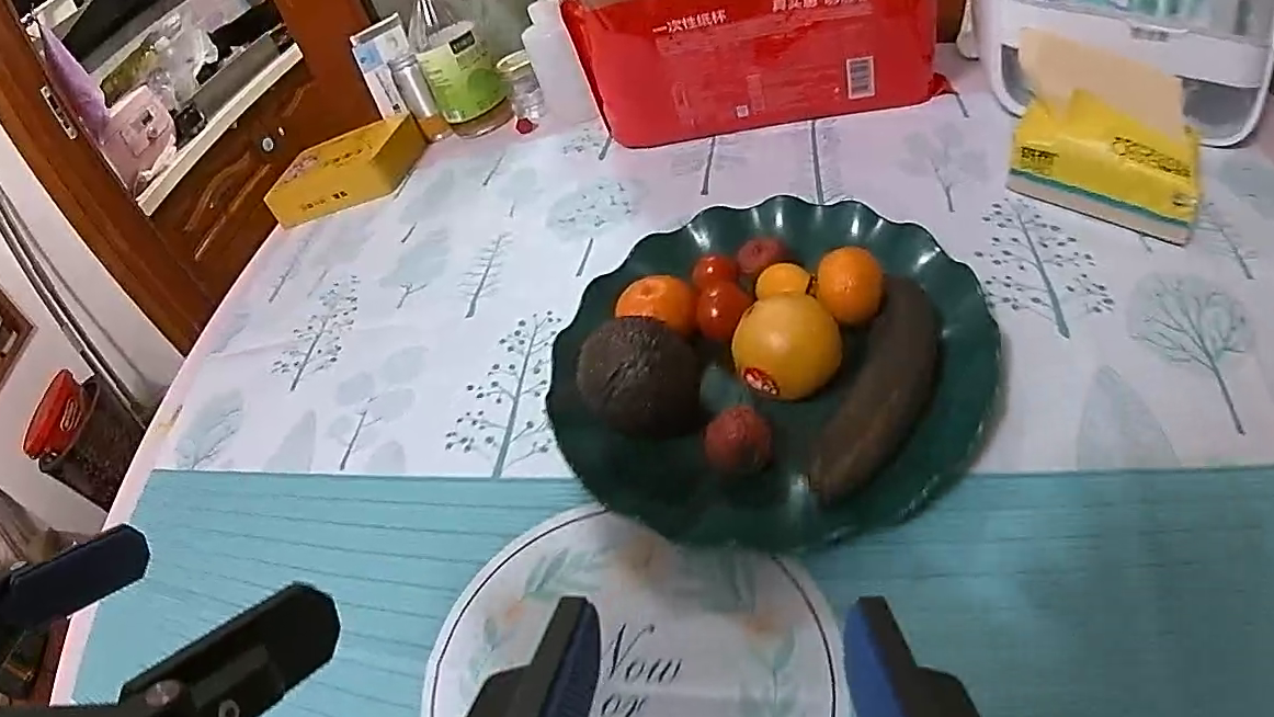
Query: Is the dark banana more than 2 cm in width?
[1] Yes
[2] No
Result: 1
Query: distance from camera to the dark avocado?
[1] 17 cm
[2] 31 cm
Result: 2
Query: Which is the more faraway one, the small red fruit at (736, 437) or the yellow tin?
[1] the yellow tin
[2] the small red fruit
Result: 1
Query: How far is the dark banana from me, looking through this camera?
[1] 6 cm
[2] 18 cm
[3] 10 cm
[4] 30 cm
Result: 4
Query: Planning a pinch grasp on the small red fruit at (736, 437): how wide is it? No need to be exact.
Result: 3 cm
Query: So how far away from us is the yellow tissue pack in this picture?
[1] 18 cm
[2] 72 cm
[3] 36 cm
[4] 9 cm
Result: 3
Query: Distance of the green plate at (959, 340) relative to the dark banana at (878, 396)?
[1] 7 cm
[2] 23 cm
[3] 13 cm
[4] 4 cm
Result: 1
